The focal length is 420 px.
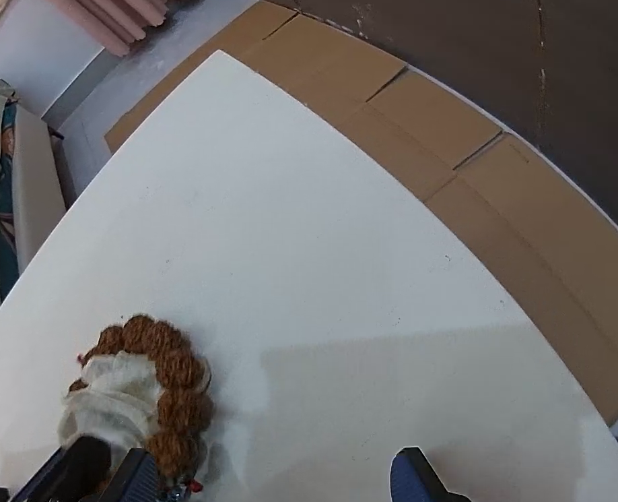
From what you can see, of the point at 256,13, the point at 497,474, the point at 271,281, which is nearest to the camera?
the point at 497,474

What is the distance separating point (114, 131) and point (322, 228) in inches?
50.19

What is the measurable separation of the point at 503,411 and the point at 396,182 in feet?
0.30

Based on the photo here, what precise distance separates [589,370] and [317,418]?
50.4 centimetres

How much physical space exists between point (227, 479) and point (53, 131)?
164.8cm

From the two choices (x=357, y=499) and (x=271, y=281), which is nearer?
(x=357, y=499)

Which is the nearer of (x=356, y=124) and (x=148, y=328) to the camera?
(x=148, y=328)

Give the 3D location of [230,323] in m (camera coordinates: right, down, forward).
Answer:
(-0.033, 0.030, 0.170)

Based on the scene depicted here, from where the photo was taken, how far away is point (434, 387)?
125 millimetres

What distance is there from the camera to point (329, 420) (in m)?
0.14

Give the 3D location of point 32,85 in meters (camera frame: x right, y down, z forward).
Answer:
(-1.036, -0.731, 1.292)

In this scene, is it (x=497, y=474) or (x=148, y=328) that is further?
(x=148, y=328)

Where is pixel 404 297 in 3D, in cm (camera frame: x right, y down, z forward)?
(3.4, 1.5, 14.2)

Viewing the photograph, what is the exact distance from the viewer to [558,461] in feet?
0.32

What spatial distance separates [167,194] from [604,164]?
560 millimetres

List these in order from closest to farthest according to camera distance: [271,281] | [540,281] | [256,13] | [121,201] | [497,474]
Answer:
[497,474]
[271,281]
[121,201]
[540,281]
[256,13]

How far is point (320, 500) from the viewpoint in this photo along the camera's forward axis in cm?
12.4

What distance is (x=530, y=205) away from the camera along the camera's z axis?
0.58 metres

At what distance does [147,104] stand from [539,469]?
1.32 meters

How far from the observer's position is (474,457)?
11.0 cm

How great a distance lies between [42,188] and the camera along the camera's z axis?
3.014 ft

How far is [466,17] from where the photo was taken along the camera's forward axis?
523 mm

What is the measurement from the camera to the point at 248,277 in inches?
6.92
